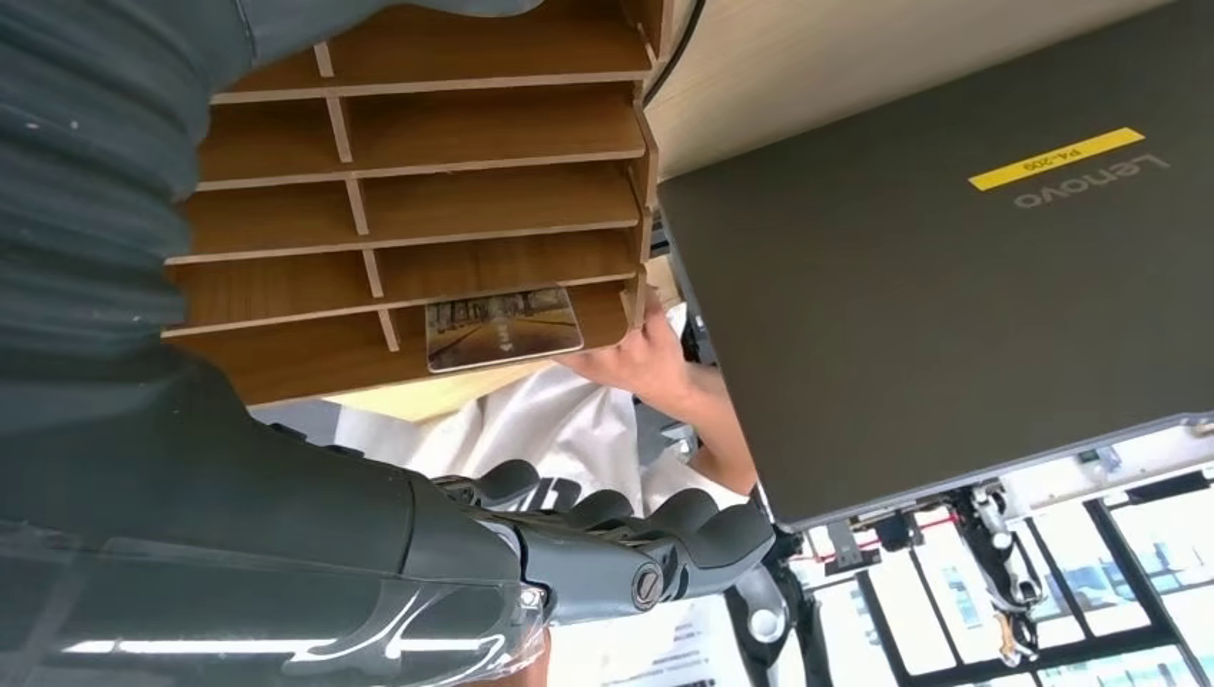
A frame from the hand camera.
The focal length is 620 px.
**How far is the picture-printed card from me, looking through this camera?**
approximately 227 millimeters

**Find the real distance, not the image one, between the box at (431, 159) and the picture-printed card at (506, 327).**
approximately 63 millimeters

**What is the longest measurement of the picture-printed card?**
approximately 56 millimeters

